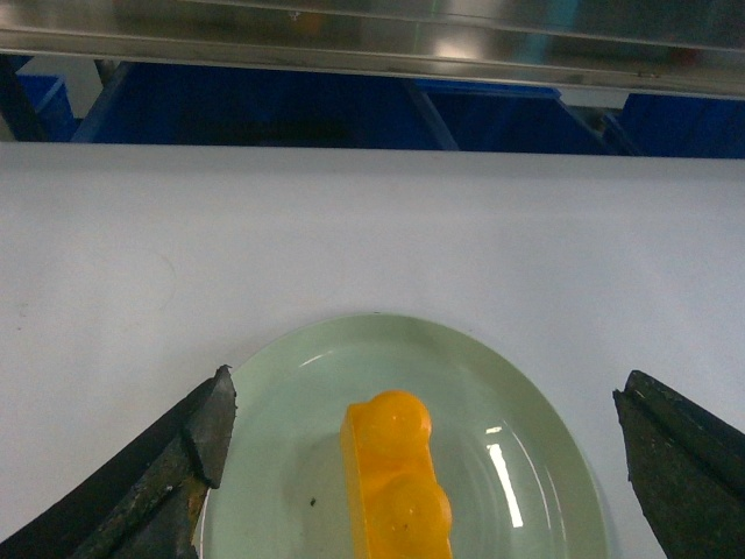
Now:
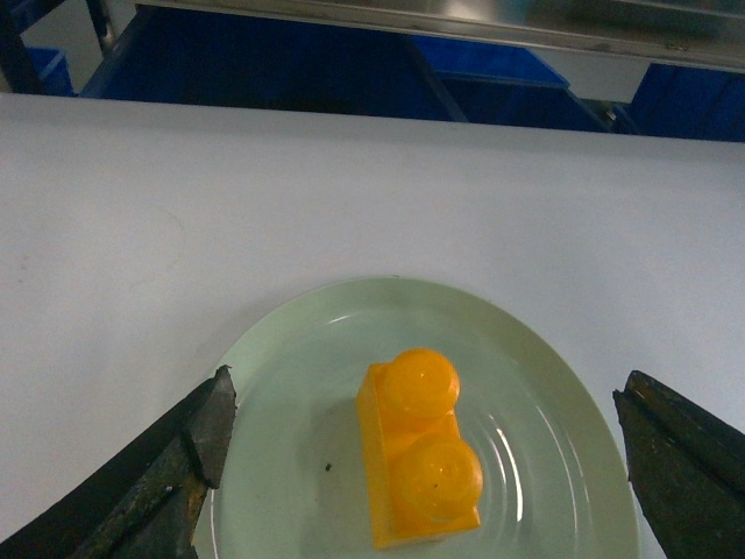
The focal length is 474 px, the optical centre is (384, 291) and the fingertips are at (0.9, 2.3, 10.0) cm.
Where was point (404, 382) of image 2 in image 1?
[378, 424]
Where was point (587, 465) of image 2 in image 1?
[564, 499]
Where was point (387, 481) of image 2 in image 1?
[364, 519]
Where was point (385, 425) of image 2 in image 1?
[363, 464]
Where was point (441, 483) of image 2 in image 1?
[411, 524]
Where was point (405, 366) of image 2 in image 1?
[379, 408]
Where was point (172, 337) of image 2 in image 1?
[164, 377]
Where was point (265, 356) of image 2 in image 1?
[253, 395]
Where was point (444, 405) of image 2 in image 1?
[416, 445]
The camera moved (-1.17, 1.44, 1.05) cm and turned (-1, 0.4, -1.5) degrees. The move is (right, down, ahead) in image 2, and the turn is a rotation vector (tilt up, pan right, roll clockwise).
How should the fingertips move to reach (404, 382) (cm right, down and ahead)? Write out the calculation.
Match in image 1: (378, 424)
Lens distortion: small
Without the rotation = (378, 424) rotated by (1, -0.4, 1.5) degrees = (371, 415)
Shift in x = 371 - 404 = -33 px
Pixels from centre = 371 - 384 = -13 px
Depth = (focal length · move right - pixels from centre · move ahead) / shift = (474 · (-1.17) - (-13) · 1.05) / (-33) = (-554.58 - (-13.65)) / (-33) = -540.93 / (-33) = 16.4 cm
Right of the camera = (x - centre x) · depth / focal length = (404 - 384) · 16.4 / 474 = 0.7 cm
Down from the camera = (y - centre y) · depth / focal length = (382 - 291) · 16.4 / 474 = 3.1 cm
Offset = (right, down, depth) - fingertips = (0.7, 3.1, 16.4) - (0.9, 2.3, 10.0) = (-0.2, 0.8, 6.4) cm
Between the fingers? no
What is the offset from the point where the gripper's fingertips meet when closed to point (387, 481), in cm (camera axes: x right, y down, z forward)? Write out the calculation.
Match in image 1: (364, 519)
Lens distortion: small
Without the rotation = (364, 519) rotated by (1, -0.4, 1.5) degrees = (355, 508)
Shift in x = 355 - 387 = -32 px
Pixels from centre = 355 - 384 = -29 px
Depth = (focal length · move right - pixels from centre · move ahead) / shift = (474 · (-1.17) - (-29) · 1.05) / (-32) = (-554.58 - (-30.45)) / (-32) = -524.13 / (-32) = 16.4 cm
Right of the camera = (x - centre x) · depth / focal length = (387 - 384) · 16.4 / 474 = 0.1 cm
Down from the camera = (y - centre y) · depth / focal length = (481 - 291) · 16.4 / 474 = 6.6 cm
Offset = (right, down, depth) - fingertips = (0.1, 6.6, 16.4) - (0.9, 2.3, 10.0) = (-0.8, 4.3, 6.4) cm
Between the fingers? no
